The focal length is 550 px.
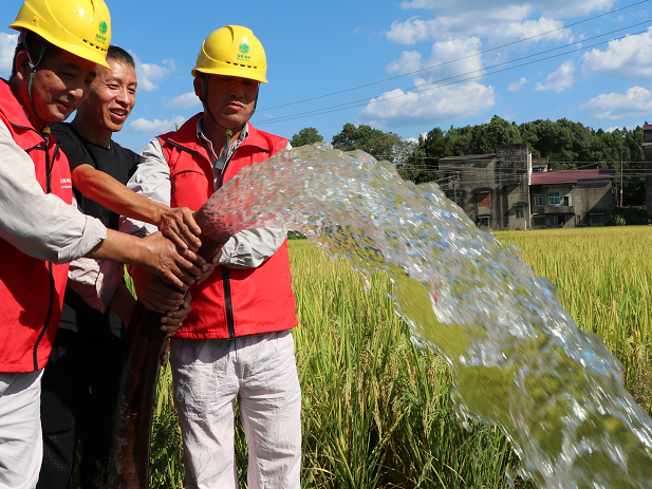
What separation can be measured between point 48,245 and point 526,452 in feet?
4.47

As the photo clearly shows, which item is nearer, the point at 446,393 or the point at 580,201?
the point at 446,393

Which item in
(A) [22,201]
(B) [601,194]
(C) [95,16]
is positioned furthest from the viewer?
(B) [601,194]

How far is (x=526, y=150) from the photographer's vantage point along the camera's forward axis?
47.0 metres

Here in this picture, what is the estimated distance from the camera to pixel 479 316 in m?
1.63

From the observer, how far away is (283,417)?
1.77m

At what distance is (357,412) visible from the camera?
2.32 metres

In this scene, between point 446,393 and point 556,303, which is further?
point 446,393

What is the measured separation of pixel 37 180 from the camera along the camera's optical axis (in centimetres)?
144

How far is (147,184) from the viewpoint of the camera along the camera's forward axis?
1764 mm

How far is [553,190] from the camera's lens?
47.4m

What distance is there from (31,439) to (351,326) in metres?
2.10

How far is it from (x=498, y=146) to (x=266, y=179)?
49.4 meters

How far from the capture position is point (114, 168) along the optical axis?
2.02 m

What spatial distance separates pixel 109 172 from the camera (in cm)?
198

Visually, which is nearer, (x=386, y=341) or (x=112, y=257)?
(x=112, y=257)

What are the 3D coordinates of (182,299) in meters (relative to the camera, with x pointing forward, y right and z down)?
(1.55, -0.40, 0.15)

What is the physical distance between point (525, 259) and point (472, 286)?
611 centimetres

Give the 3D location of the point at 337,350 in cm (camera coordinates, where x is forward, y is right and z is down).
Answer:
(295, 6, 56)

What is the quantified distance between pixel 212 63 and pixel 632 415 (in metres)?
1.64

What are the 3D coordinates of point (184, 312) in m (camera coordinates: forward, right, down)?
(1.61, -0.41, 0.20)

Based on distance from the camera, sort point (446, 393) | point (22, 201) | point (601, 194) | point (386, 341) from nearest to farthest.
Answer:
point (22, 201)
point (446, 393)
point (386, 341)
point (601, 194)

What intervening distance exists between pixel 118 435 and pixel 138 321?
328 mm
